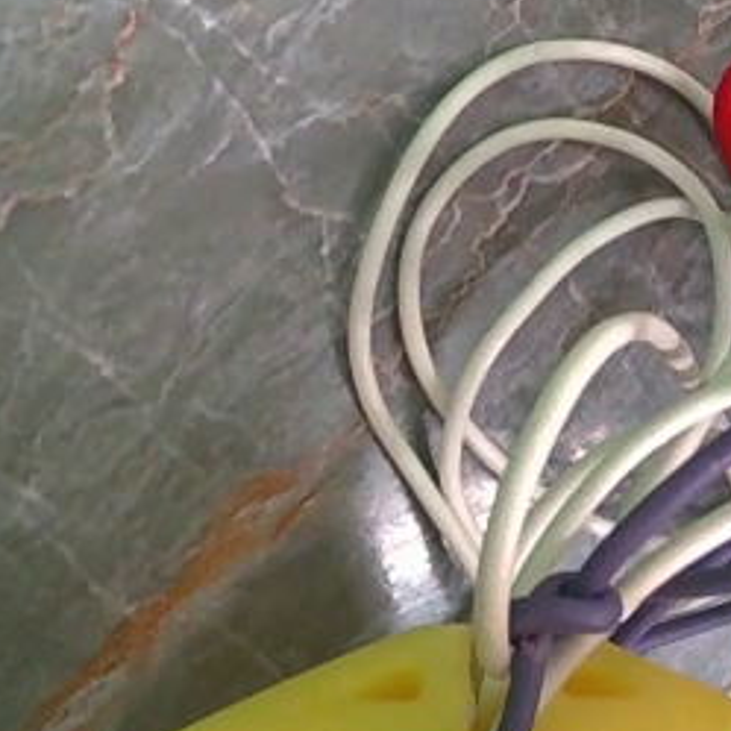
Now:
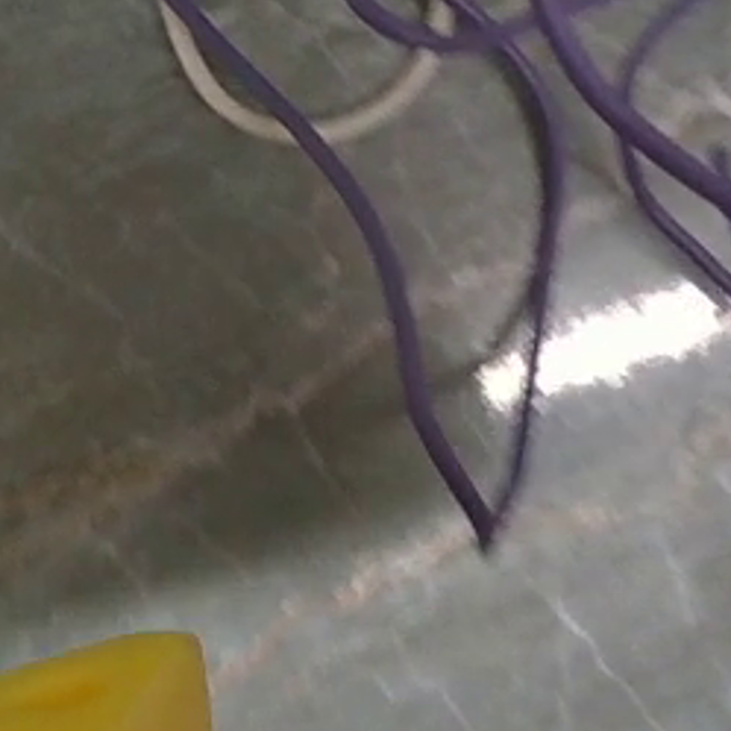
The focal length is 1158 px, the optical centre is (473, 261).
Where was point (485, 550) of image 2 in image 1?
out of view
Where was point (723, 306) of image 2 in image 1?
out of view
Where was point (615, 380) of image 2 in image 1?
out of view
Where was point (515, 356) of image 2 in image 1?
out of view
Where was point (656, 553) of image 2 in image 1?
out of view
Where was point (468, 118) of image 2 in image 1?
out of view
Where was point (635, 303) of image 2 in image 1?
out of view
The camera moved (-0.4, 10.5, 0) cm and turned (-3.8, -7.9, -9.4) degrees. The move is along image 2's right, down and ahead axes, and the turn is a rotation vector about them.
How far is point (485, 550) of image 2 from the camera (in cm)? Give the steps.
Match in image 1: out of view, so can't triangulate
Depth ≈ 12.9 cm
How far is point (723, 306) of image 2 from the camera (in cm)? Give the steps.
Match in image 1: out of view, so can't triangulate
Depth ≈ 13.2 cm
